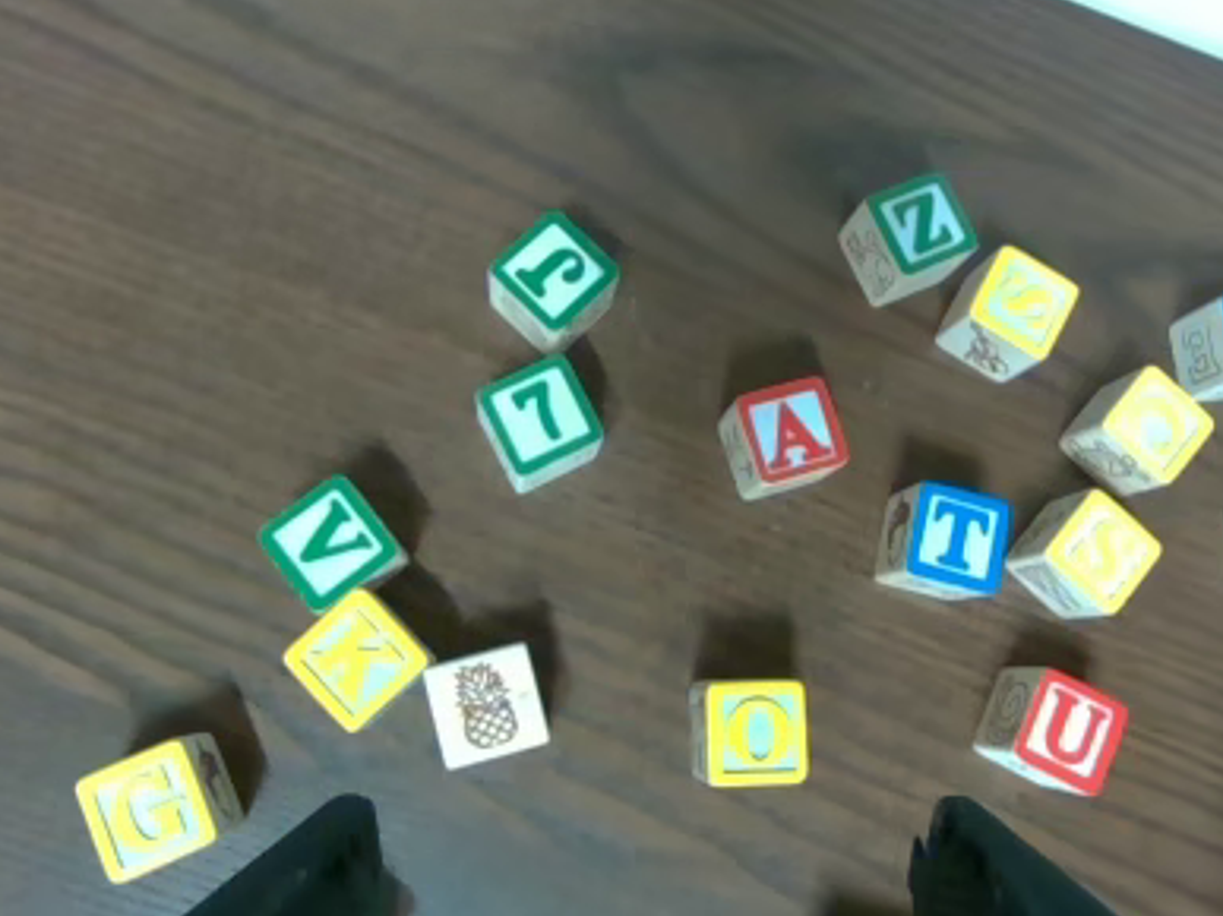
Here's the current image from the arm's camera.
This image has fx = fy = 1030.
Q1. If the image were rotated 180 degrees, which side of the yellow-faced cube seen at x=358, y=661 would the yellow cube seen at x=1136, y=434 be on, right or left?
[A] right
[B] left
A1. [B]

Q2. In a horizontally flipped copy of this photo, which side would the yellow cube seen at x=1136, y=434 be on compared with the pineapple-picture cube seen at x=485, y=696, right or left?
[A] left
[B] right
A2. [A]

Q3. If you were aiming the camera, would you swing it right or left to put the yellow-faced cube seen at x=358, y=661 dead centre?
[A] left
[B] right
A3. [A]

